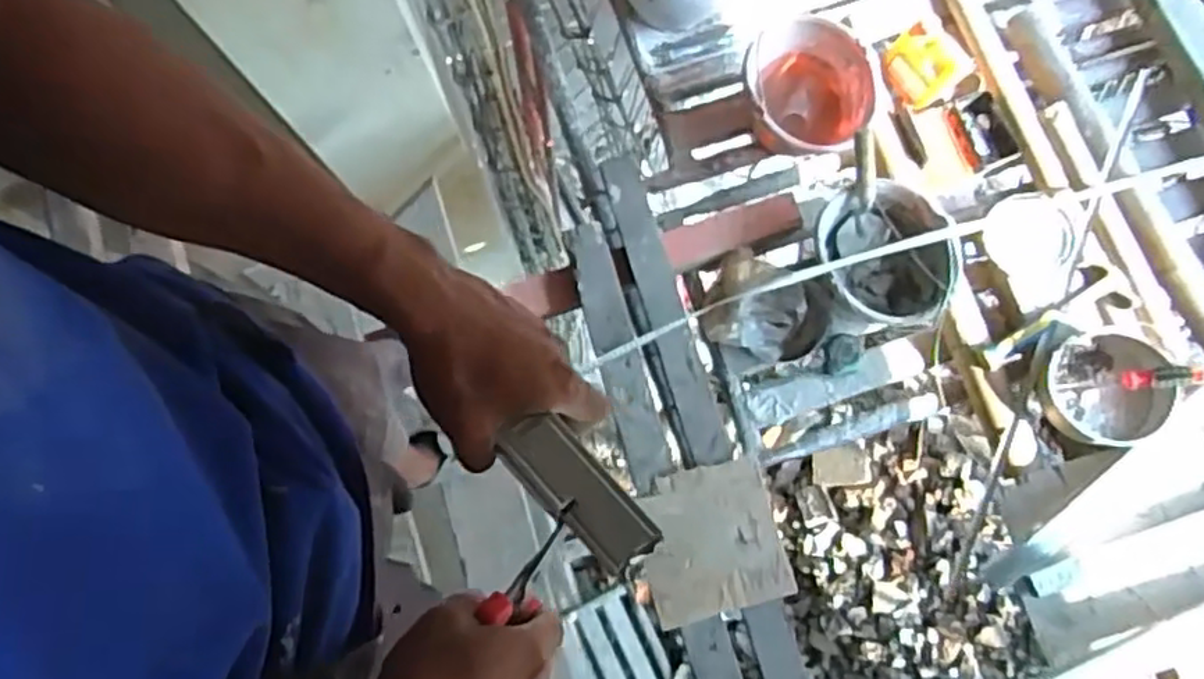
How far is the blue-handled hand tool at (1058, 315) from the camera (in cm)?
139.5
